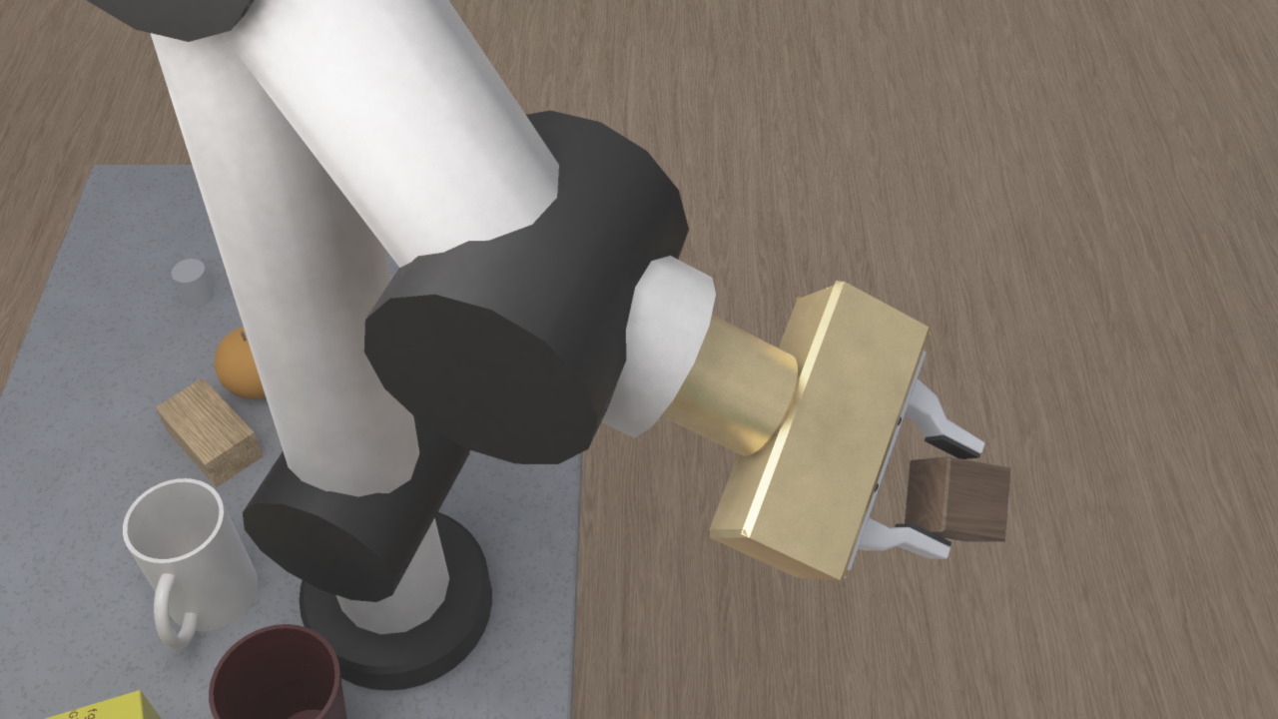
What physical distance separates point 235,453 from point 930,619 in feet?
3.75

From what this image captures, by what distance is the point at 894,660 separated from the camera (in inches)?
71.03

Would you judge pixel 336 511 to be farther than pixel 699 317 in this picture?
Yes

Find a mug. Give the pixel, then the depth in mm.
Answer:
[199, 575], 905 mm

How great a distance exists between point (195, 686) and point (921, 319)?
153.8 cm

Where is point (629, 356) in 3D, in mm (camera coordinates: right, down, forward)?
(-4, -1, 540)

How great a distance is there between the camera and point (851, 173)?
243.3 cm

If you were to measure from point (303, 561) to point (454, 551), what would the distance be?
16.1cm

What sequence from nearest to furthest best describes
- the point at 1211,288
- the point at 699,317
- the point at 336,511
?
the point at 699,317, the point at 336,511, the point at 1211,288

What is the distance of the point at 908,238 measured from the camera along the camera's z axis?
7.625ft

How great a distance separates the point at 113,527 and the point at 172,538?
86mm

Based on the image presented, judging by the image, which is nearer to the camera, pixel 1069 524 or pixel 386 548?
pixel 386 548

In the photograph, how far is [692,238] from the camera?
7.635 ft

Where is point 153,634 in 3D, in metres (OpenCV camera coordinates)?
(-0.366, 0.207, 0.960)

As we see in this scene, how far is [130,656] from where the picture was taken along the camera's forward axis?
3.114ft

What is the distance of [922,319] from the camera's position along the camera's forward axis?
7.226ft

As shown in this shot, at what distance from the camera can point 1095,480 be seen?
1992 mm

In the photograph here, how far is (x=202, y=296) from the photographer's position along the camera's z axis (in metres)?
1.16
